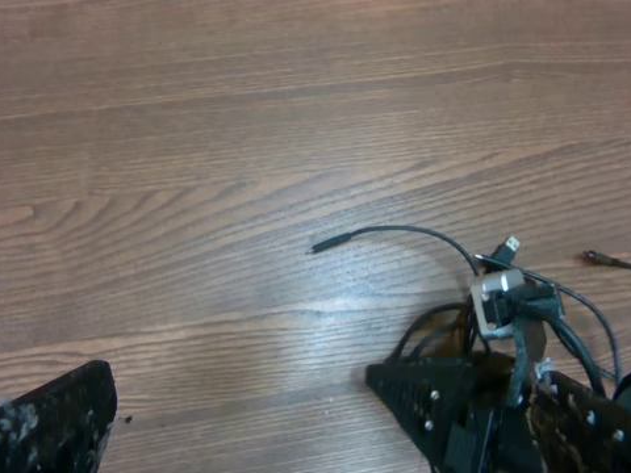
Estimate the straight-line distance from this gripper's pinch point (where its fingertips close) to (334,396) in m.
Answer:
0.29

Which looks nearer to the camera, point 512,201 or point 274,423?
point 274,423

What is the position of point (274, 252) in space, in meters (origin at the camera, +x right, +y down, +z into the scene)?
(-0.037, 0.015, 0.390)

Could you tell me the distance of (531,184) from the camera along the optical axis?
0.42m

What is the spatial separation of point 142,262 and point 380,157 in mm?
242

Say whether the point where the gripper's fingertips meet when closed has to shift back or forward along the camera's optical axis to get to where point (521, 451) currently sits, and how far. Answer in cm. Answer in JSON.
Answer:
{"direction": "forward", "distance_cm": 14.4}

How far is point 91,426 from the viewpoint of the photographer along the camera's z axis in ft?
0.28

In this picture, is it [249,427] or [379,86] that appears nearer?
[249,427]

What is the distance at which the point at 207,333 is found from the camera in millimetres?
370

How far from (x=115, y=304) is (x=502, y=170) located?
1.267 ft

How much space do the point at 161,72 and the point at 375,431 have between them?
39.1cm

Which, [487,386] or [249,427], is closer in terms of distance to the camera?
[487,386]

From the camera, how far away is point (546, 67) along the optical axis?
458 millimetres

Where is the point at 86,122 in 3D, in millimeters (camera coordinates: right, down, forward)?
(-216, -107, 409)

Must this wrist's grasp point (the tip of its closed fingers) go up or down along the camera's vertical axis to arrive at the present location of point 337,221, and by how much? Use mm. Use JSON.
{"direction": "up", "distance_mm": 48}

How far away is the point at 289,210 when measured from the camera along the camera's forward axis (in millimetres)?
400

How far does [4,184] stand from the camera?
0.39 metres

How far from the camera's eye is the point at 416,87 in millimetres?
441

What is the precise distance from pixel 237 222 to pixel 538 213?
0.29 m

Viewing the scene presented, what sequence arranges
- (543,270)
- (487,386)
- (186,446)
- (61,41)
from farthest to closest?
1. (61,41)
2. (543,270)
3. (186,446)
4. (487,386)

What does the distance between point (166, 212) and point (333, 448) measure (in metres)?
0.25

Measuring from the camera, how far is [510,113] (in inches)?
17.36

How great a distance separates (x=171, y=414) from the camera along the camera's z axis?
353mm

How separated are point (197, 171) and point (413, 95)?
0.757 ft

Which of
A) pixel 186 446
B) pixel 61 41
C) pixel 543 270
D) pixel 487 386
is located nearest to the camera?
pixel 487 386

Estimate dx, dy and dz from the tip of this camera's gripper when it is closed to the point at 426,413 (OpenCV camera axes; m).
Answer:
(0.070, 0.081, 0.179)

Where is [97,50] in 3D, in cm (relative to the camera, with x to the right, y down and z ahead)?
(-21.5, -18.4, 42.8)
